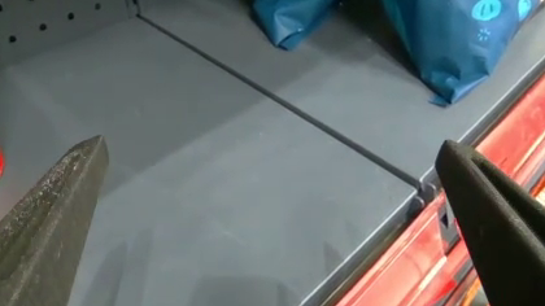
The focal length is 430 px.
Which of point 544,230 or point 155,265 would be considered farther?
point 155,265

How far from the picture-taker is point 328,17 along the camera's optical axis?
363 millimetres

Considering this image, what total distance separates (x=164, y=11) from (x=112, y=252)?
23.9 cm

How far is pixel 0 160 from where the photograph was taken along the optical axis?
0.229 meters

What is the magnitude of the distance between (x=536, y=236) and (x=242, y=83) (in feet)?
0.730

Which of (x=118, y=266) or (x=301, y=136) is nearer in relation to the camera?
(x=118, y=266)

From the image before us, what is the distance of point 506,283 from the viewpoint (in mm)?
93

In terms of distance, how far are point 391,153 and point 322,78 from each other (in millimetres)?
80

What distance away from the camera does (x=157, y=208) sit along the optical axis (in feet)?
0.690

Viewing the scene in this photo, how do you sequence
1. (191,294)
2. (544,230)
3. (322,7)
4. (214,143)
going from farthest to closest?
(322,7)
(214,143)
(191,294)
(544,230)

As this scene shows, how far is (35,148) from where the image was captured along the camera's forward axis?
24.0 cm

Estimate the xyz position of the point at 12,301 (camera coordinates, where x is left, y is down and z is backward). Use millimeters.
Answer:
(46, 26, -69)

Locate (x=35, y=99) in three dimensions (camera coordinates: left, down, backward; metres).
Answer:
(0.158, -0.036, -0.272)

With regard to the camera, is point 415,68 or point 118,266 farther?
point 415,68

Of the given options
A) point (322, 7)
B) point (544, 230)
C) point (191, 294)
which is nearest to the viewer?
point (544, 230)

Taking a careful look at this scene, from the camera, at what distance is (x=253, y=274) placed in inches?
7.47

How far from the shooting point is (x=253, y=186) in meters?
0.226

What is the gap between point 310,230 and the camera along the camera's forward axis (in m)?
0.207

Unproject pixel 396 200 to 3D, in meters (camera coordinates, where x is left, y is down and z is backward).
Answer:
(-0.064, 0.025, -0.225)

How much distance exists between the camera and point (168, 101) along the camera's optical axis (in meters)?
0.274

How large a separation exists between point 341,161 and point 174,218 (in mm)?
99

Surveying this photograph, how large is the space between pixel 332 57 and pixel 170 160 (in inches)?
5.89

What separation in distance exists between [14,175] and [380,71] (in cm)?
24.7
